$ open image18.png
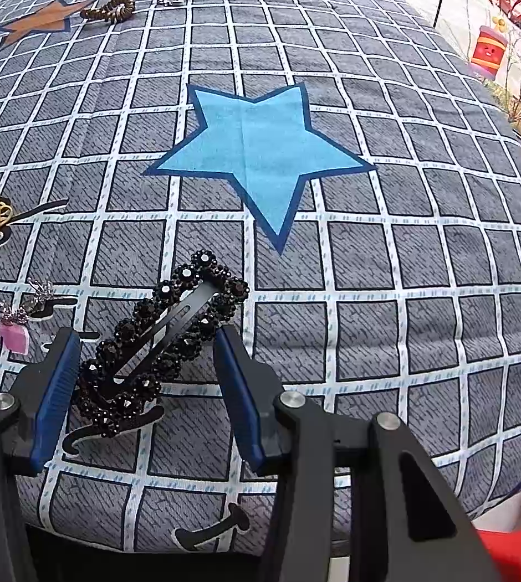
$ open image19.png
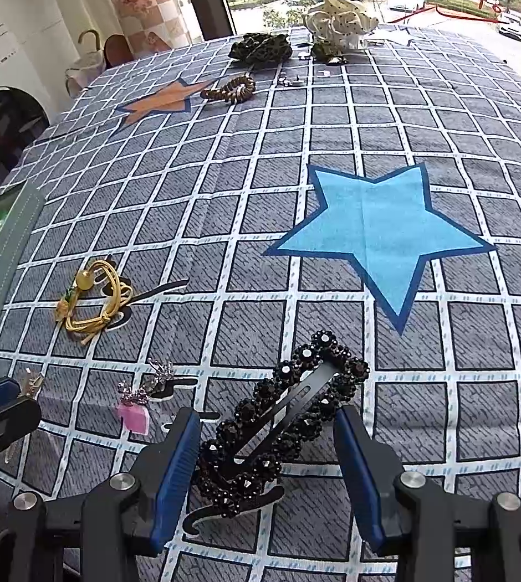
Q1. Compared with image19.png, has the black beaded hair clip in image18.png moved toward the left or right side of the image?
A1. left

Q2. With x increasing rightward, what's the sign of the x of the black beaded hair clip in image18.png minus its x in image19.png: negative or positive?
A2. negative

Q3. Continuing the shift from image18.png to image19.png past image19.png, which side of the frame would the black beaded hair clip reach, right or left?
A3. right

